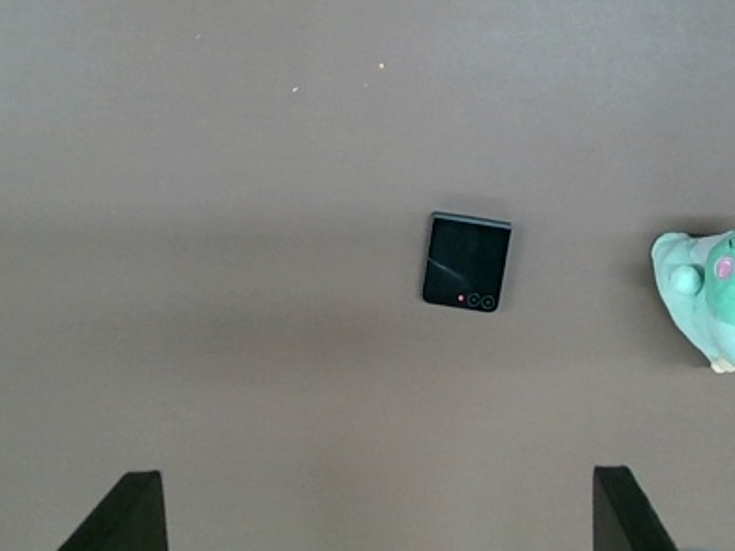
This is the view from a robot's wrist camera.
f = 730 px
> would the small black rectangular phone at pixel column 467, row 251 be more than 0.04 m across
yes
